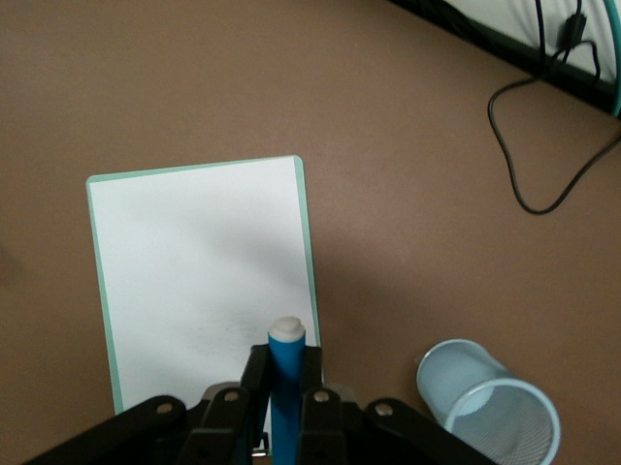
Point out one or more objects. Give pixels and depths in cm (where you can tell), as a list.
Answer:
- light-blue mesh cup (490, 397)
- blue marker (285, 387): 15.6 cm

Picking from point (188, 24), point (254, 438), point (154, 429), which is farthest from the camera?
point (188, 24)

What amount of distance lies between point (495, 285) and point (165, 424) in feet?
1.180

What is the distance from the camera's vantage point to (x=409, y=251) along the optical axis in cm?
38.2

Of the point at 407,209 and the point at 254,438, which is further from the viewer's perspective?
the point at 407,209

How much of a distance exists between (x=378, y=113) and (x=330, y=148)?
6.0cm

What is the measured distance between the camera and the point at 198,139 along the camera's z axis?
379mm

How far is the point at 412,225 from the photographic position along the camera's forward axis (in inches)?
14.98

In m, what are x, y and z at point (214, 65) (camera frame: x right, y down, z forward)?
(-0.098, -0.170, 0.375)

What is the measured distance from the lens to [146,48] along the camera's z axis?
37.5cm

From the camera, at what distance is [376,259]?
38.3 cm

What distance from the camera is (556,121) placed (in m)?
0.374

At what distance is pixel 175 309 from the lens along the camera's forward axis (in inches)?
15.19

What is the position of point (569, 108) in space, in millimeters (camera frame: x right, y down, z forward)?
(257, -127, 373)

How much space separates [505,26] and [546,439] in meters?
0.387

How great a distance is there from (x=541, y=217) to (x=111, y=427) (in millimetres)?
405

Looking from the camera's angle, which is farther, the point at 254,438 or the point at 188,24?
the point at 188,24

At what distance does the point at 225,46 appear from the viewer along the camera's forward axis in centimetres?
37.4
